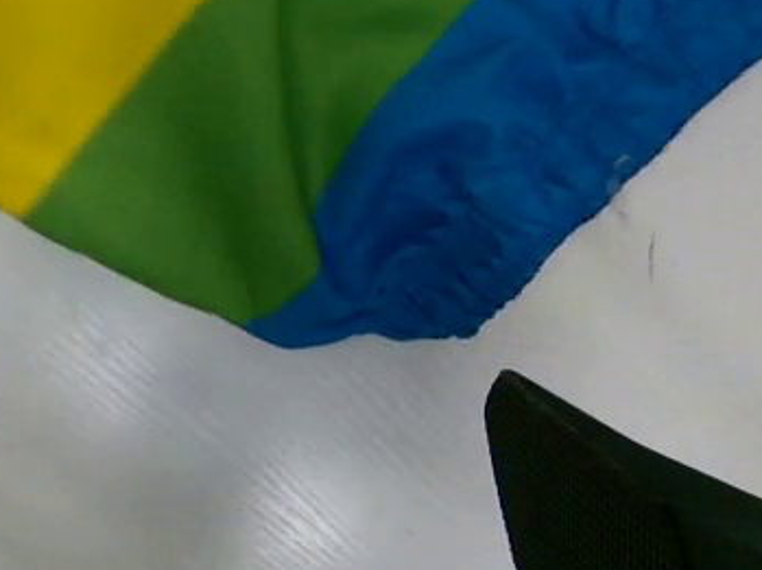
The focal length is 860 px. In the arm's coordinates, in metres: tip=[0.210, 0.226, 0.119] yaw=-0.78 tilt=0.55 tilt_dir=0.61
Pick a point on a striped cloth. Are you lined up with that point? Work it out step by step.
Striped cloth: at (306, 42)
Going straight down, the gripper lands at: (204, 230)
Gap right in the image ≈ 0.029 m
Gap up in the image ≈ 0.051 m
Image right, in the arm's axes = (cos(yaw), sin(yaw)) = (cos(-0.78), sin(-0.78)) = (0.711, -0.703)
Image up, in the arm's axes = (-sin(yaw), cos(yaw)) = (0.703, 0.711)
Move = gap right * image right + gap up * image up = 0.029 * (0.711, -0.703) + 0.051 * (0.703, 0.711) = (0.056, 0.016) m
Target = tip + move = (0.210, 0.226) + (0.056, 0.016) = (0.266, 0.242) m
Length of the move = sqrt(0.056^2 + 0.016^2) = 0.058 m
Lined up (within 0.02 m)? 0.058 >= 0.02, so no
